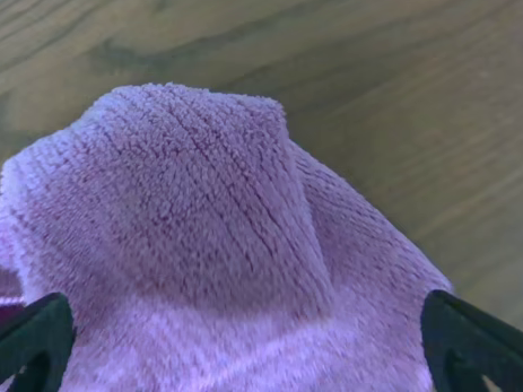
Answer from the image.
How much distance separates the camera from the lilac cloth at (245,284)?
a: 7.0 cm
b: 13.1 cm
Answer: b: 13.1 cm
